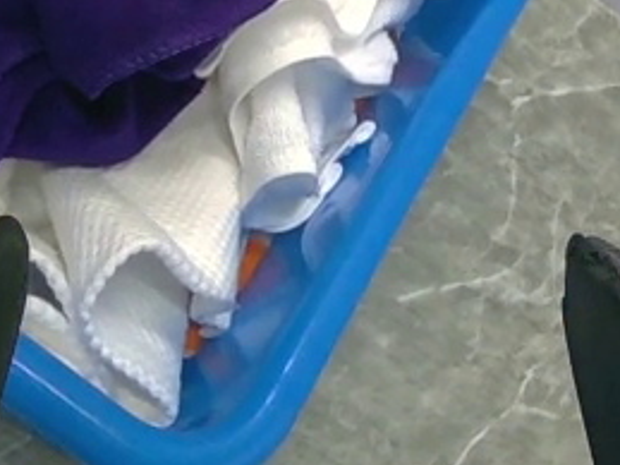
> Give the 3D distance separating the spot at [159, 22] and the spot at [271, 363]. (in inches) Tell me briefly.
About 4.5 inches apart.
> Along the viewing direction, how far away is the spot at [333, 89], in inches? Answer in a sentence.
The spot at [333, 89] sits about 14.8 inches away.
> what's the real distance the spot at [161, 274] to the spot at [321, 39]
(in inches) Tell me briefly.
Straight line: 4.0 inches.
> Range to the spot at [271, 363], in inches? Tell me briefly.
12.2 inches from the camera.
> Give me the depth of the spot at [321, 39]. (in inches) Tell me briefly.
13.3 inches.
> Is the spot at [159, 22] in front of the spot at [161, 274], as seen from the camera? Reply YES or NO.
YES
